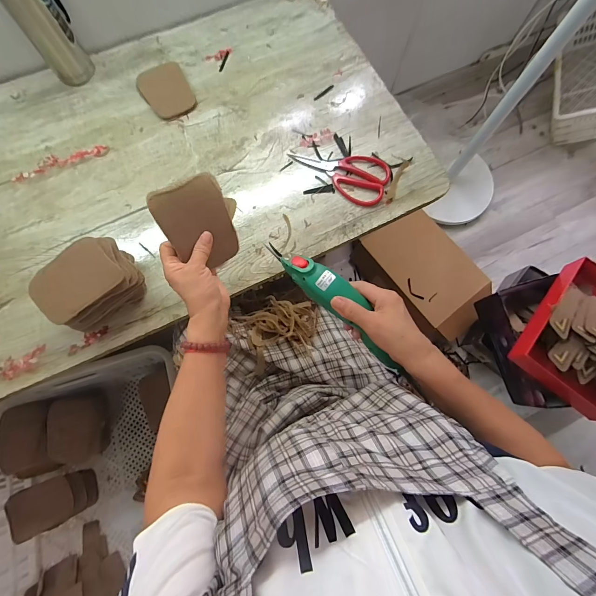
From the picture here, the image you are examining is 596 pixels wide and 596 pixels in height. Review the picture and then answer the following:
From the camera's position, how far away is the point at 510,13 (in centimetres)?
118.8

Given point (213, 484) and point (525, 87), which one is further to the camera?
point (525, 87)

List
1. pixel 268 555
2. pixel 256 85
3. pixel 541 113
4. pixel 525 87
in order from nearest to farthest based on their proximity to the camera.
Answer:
1. pixel 268 555
2. pixel 256 85
3. pixel 525 87
4. pixel 541 113

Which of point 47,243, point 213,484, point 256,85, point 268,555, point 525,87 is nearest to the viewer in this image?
point 268,555

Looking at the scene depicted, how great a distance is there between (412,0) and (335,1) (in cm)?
23.1

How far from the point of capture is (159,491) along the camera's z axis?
1.046 ft

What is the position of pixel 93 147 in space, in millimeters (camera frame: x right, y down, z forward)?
(-391, -287, 593)

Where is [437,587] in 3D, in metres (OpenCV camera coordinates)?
(0.080, 0.165, 0.177)

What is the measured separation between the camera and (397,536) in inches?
8.16

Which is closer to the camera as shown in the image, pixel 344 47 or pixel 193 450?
pixel 193 450

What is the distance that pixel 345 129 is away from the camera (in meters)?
0.62

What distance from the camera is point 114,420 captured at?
786 millimetres

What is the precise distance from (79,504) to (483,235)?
1.46 meters

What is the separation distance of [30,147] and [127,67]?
25.3cm

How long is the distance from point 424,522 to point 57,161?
2.536ft

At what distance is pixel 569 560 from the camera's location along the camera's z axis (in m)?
0.18

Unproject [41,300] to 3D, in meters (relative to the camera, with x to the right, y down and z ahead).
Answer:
(-0.355, 0.003, 0.430)

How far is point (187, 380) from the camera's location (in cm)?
37.5

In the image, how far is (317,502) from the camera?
0.24 m

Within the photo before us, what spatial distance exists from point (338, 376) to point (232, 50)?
27.93 inches

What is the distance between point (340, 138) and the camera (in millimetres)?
611

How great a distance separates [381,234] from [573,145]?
952 millimetres

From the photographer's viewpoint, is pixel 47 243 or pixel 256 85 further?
pixel 256 85
